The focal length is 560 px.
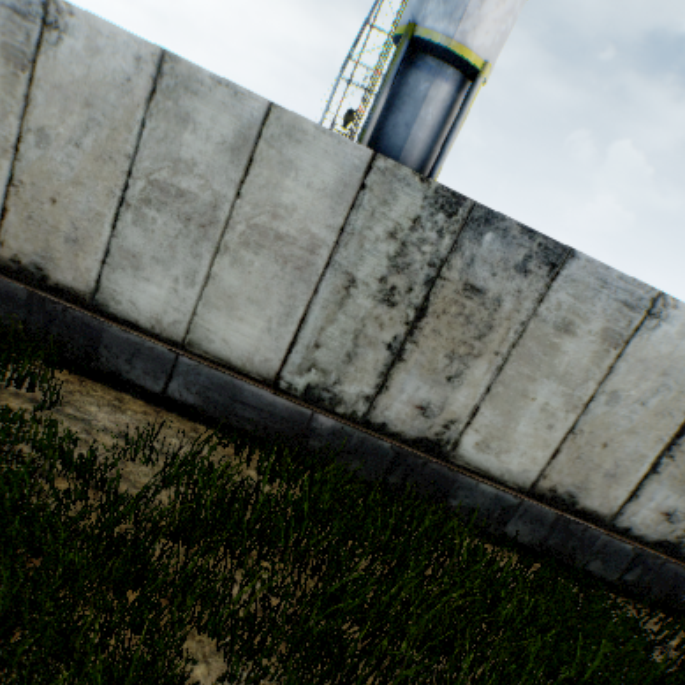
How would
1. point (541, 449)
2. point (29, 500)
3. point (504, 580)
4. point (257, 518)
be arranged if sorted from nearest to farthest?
1. point (29, 500)
2. point (257, 518)
3. point (504, 580)
4. point (541, 449)

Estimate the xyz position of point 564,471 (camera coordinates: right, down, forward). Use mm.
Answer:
(2888, 1721, 7433)

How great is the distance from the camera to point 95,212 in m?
6.49

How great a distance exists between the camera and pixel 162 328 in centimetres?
683

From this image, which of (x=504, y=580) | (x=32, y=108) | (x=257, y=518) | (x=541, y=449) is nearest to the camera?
(x=257, y=518)

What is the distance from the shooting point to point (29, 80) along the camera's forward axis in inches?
243

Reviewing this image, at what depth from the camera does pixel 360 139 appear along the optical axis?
77.0 ft

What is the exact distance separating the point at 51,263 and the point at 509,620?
20.9 feet

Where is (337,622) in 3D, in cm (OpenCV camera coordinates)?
(-4, 206, 391)

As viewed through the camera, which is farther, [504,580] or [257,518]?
[504,580]

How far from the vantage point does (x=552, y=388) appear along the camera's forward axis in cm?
715

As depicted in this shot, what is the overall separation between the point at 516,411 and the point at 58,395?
213 inches

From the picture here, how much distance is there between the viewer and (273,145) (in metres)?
6.39

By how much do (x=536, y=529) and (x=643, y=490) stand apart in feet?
4.79

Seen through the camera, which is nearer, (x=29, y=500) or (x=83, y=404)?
(x=29, y=500)

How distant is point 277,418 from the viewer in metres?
7.11

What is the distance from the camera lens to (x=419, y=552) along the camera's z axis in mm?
5879

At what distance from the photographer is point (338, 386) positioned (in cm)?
707

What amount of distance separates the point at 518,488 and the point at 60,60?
24.1 ft

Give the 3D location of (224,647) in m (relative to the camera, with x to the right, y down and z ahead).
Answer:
(-0.89, 2.30, 3.94)

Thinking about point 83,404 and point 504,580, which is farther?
point 83,404

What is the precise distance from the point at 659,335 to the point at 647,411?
38.1 inches

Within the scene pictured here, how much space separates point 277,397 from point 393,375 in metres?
1.48
